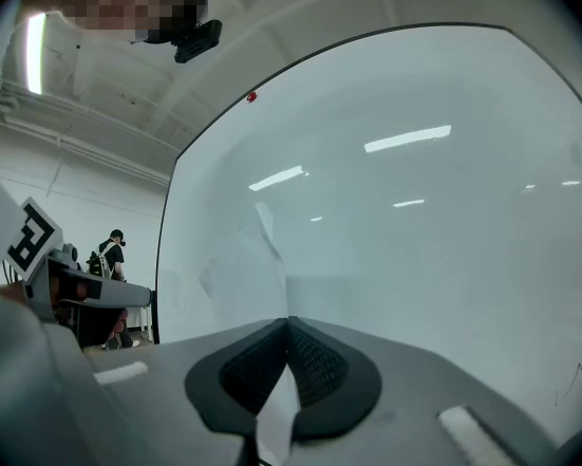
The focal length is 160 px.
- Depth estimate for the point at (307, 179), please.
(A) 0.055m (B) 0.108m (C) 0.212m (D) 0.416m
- C
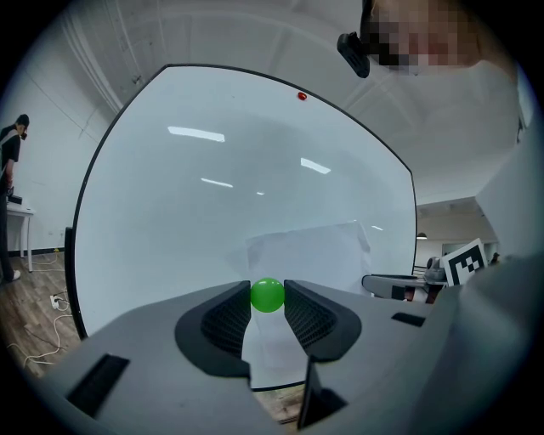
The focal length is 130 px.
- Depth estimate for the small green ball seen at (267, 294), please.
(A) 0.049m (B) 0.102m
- B
